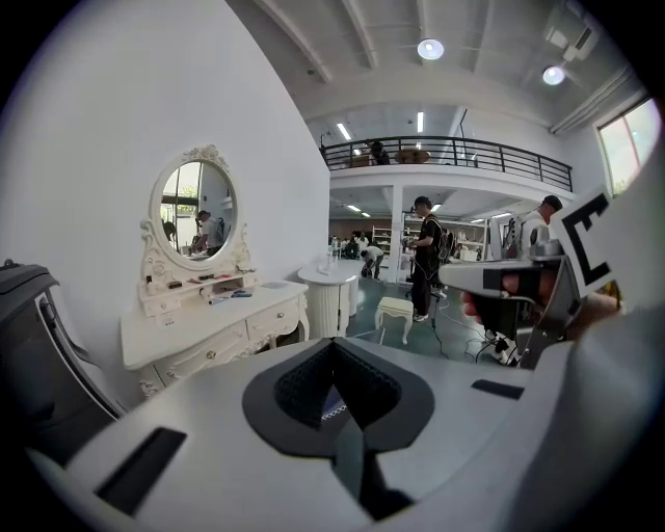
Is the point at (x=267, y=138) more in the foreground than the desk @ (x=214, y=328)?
no
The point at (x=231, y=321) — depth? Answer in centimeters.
54.1 centimeters
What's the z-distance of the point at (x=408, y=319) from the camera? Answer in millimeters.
1423 millimeters
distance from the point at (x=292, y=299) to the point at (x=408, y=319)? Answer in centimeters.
119.0 centimeters
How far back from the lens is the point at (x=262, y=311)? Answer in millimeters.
695 millimeters
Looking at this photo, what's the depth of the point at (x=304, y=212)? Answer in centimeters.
162.9 centimeters
